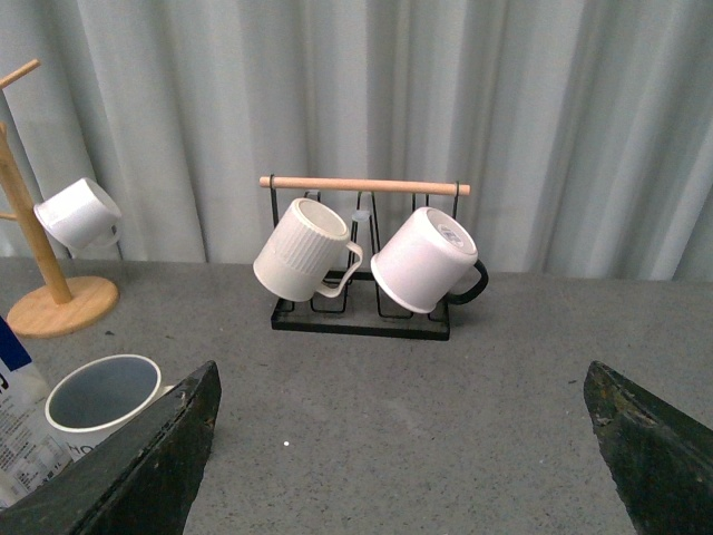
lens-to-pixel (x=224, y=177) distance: 65.6 cm
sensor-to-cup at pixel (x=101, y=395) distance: 38.0 cm
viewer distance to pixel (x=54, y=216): 53.0 cm
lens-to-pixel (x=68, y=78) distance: 60.4 cm
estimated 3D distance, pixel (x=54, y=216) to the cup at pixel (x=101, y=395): 27.1 cm
